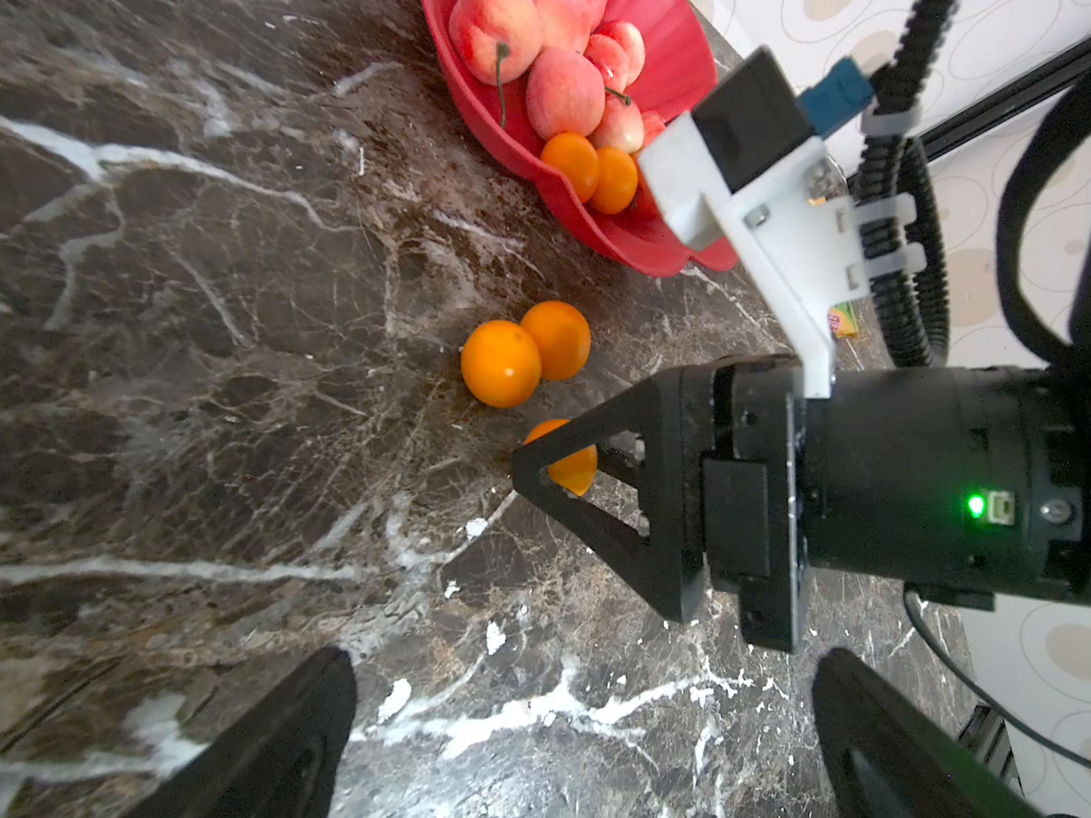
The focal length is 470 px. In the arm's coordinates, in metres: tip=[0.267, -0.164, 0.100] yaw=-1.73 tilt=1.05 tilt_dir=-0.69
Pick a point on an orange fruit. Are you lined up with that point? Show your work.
Orange fruit: pixel (557, 325)
Going straight down, the gripper lands at: (400, 647)
Offset right in the image ≈ 0.041 m
Offset up in the image ≈ 0.118 m
Image right, in the arm's axes = (cos(yaw), sin(yaw)) = (cos(-1.73), sin(-1.73)) = (-0.159, -0.987)
Image up, in the arm's axes = (-sin(yaw), cos(yaw)) = (0.987, -0.159)
Move = offset right × image right + offset up × image up = 0.041 × (-0.159, -0.987) + 0.118 × (0.987, -0.159) = (0.110, -0.059) m
New position = tip + move = (0.267, -0.164) + (0.110, -0.059) = (0.377, -0.223) m
Distance to move = √(0.110² + (-0.059)²) = 0.125 m
Lined up (within 0.02 m)? 0.125 ≥ 0.02, so no
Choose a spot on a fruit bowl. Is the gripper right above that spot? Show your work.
Fruit bowl: pixel (680, 67)
Going straight down, the gripper lands at: (400, 647)
Offset right in the image ≈ 0.133 m
Offset up in the image ≈ 0.342 m
Image right, in the arm's axes = (cos(yaw), sin(yaw)) = (cos(-1.73), sin(-1.73)) = (-0.159, -0.987)
Image up, in the arm's axes = (-sin(yaw), cos(yaw)) = (0.987, -0.159)
Move = offset right × image right + offset up × image up = 0.133 × (-0.159, -0.987) + 0.342 × (0.987, -0.159) = (0.316, -0.186) m
New position = tip + move = (0.267, -0.164) + (0.316, -0.186) = (0.583, -0.350) m
Distance to move = √(0.316² + (-0.186)²) = 0.367 m
Lined up (within 0.02 m)? 0.367 ≥ 0.02, so no
